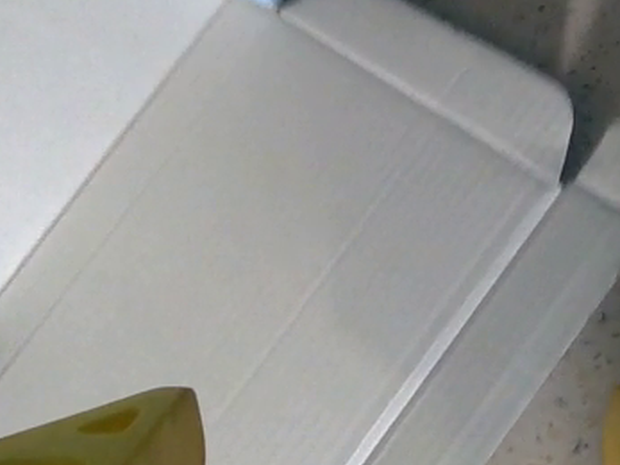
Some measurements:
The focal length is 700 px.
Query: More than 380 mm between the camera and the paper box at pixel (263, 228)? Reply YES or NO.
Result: NO.
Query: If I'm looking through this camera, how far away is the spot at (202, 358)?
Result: 245 mm.
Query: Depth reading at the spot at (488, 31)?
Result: 259 mm.
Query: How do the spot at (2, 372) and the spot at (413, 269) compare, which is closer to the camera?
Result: The spot at (413, 269).
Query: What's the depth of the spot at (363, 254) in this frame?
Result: 236 mm.
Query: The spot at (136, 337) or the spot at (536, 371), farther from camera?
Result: The spot at (136, 337).
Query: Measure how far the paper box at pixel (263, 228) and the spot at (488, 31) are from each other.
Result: 114 mm.
